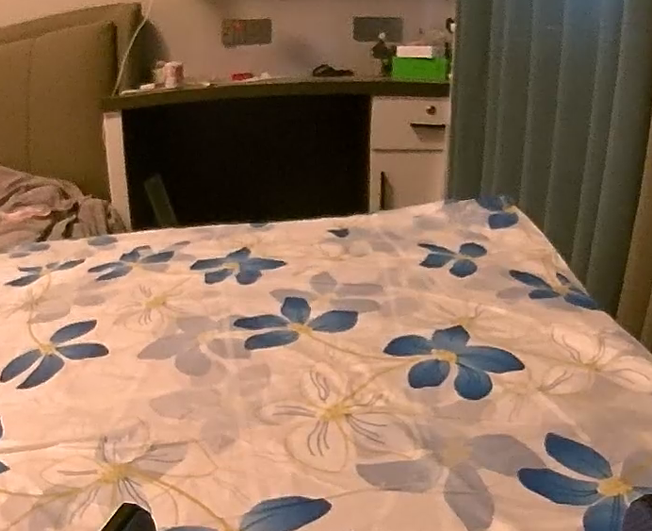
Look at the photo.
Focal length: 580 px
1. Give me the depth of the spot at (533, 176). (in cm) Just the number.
96
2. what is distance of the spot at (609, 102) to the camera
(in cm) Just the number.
67
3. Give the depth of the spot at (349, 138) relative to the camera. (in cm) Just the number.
154
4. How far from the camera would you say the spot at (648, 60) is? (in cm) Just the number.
58
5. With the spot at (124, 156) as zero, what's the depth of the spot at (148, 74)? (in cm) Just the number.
37
